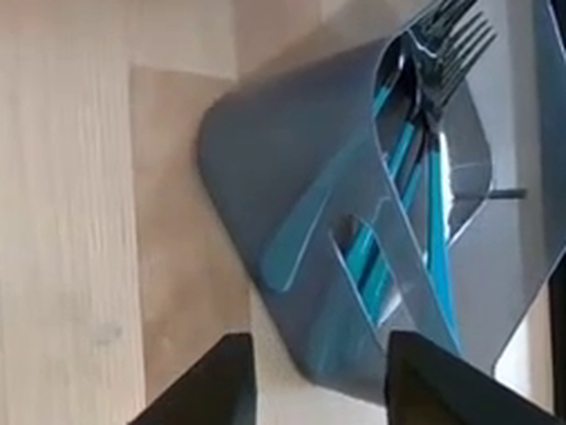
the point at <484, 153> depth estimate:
384 mm
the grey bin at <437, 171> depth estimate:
296 mm
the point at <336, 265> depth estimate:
227 mm
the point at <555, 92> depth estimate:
360 mm
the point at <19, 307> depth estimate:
200 mm
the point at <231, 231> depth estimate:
257 mm
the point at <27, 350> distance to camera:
201 mm
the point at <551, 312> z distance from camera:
434 mm
